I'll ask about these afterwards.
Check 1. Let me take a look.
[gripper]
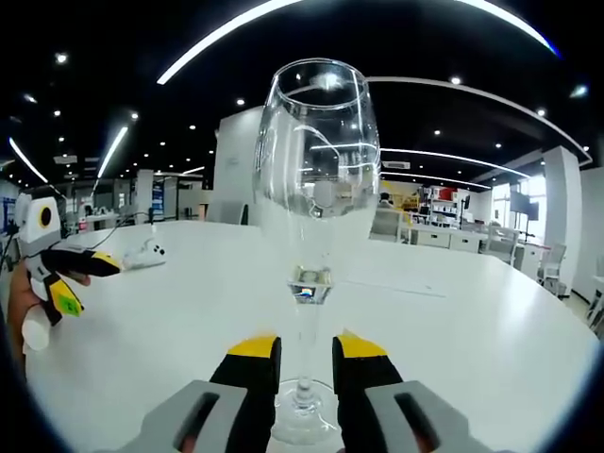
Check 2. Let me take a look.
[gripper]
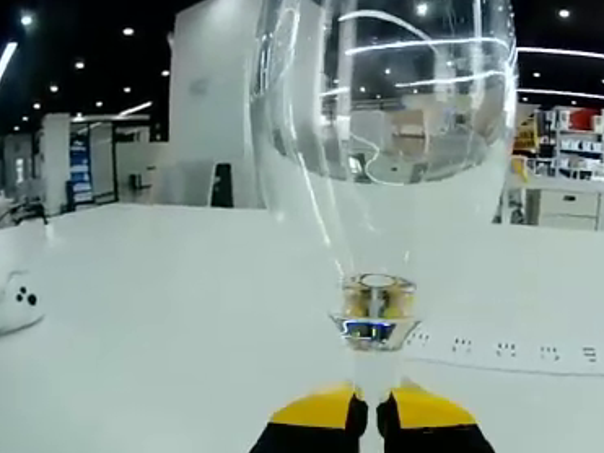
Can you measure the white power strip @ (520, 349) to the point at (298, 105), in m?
0.316 metres
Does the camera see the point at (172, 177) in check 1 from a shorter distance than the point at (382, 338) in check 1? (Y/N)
N
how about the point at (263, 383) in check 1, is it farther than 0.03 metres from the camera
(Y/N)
Y
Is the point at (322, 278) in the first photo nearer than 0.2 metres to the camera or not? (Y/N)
Y
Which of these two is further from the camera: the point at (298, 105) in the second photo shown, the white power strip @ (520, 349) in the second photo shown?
The white power strip @ (520, 349) in the second photo shown
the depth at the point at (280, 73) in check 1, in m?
0.067 metres
